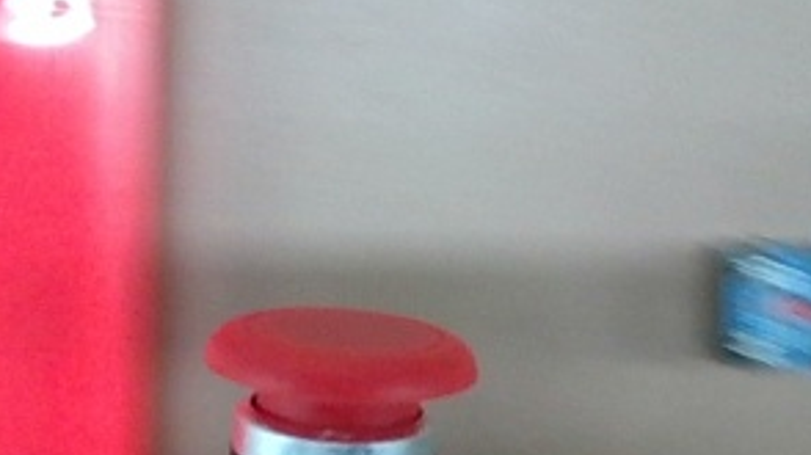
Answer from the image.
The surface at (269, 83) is 0.0 cm above the tabletop.
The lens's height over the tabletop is 32.3 cm.
